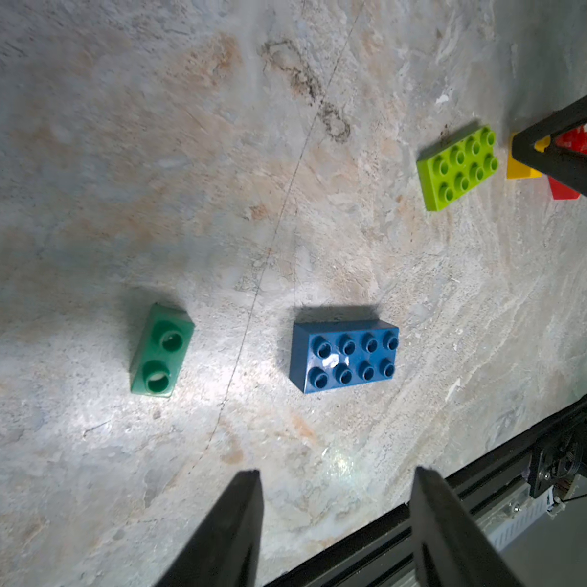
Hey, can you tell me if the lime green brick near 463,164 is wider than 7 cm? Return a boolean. False
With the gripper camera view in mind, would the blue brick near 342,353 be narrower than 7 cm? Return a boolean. True
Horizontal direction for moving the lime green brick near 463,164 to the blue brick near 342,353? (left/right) Left.
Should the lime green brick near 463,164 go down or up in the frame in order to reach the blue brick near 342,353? Down.
